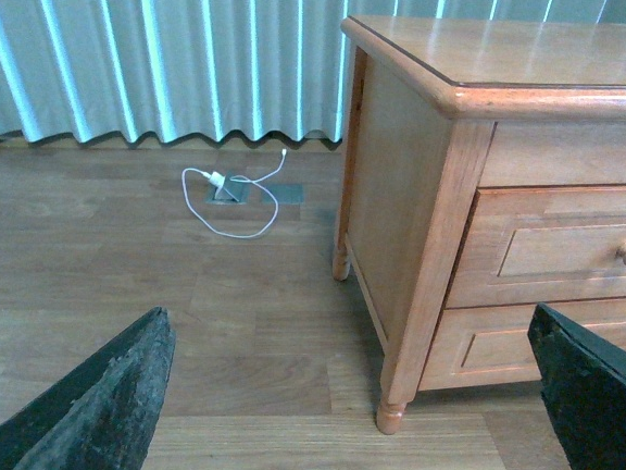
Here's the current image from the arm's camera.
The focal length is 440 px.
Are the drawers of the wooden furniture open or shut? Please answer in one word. Shut
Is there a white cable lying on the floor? Yes, there is.
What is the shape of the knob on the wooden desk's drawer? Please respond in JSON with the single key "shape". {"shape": "round"}
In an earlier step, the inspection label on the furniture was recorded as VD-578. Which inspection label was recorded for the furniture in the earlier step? The label was VD-578.
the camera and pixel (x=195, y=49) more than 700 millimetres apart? yep
